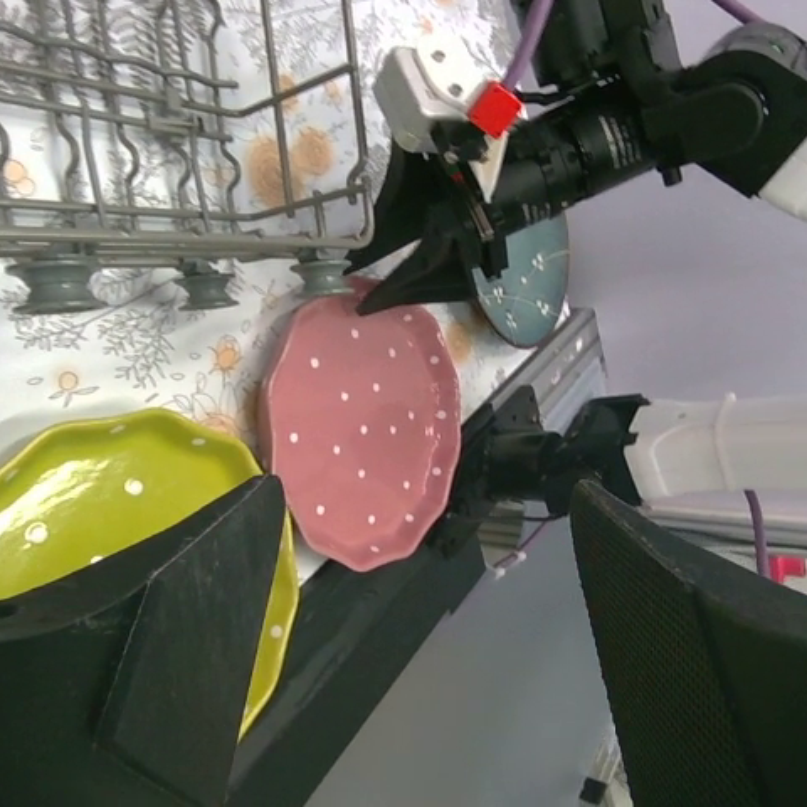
1. If you use the rack @ (131,101) as a reference, is the pink dotted plate @ (360,394) on the left or the right in the photo?
Right.
2. To reach the rack @ (131,101) in this image, which way should the pink dotted plate @ (360,394) go vertically?
Up.
